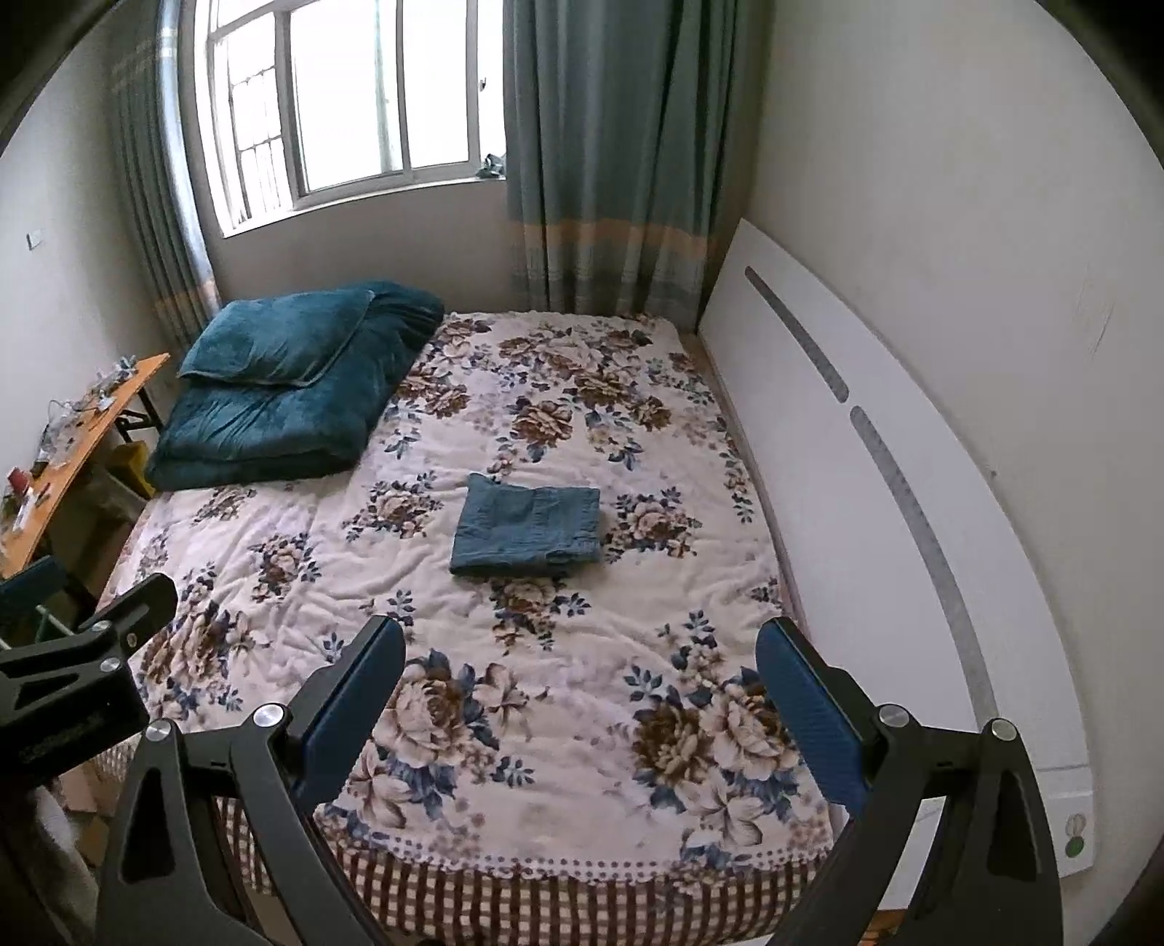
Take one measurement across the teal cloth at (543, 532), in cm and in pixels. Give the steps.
Real size ≈ 28.2 cm
Edges: (458, 522), (599, 540)
Apparent size = sqrt((599 - 458)^2 + (540 - 522)^2) = 142 px
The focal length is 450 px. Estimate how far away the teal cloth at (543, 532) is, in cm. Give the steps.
Depth = focal length * real size / apparent size = 450 * 28.2 / 142 = 89.4 cm
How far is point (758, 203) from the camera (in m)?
1.145
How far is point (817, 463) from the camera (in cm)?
82.2
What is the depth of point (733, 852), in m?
0.490
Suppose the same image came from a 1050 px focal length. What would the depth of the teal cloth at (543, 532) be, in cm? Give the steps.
Depth = focal length * real size / apparent size = 1050 * 28.2 / 142 = 208.5 cm
